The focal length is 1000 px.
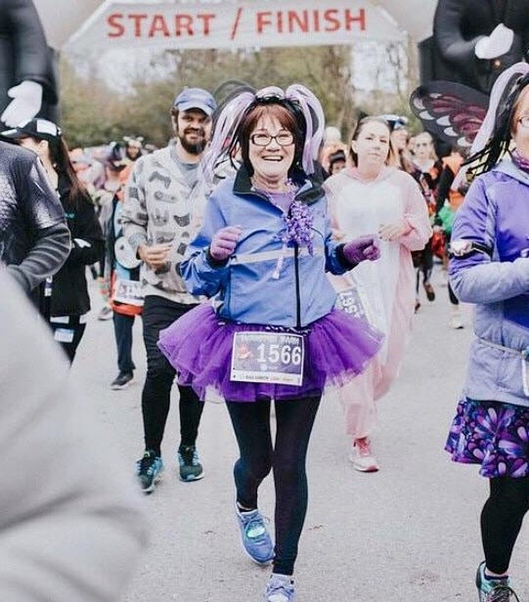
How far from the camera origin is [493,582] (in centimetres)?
312

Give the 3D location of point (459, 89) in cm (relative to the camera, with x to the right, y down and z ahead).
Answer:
(76, -83, 392)

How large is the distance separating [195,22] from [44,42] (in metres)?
2.84

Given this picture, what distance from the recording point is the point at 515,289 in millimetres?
2791

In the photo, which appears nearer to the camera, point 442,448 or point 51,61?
point 442,448

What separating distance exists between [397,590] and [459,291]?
46.7 inches

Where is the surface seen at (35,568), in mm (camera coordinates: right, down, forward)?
(-203, 237, 887)

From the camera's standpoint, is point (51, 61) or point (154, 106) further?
point (154, 106)

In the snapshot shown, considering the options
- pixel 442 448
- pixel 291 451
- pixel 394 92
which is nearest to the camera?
pixel 291 451

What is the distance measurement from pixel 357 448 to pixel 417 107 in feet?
5.79

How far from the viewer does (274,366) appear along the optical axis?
3254 mm

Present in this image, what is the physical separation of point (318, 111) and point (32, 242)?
114cm

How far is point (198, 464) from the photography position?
4758 mm

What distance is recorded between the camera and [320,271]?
338 centimetres

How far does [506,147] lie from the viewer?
10.2 ft

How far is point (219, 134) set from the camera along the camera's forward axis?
3.54 m

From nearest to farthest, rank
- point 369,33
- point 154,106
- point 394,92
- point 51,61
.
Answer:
point 51,61 < point 369,33 < point 394,92 < point 154,106

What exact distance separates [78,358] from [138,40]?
3066 mm

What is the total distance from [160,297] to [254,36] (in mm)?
5319

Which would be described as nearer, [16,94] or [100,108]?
[16,94]

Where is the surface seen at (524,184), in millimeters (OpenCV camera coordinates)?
(758, -341, 2922)

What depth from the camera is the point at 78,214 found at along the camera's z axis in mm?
4637

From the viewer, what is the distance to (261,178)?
3.40 metres
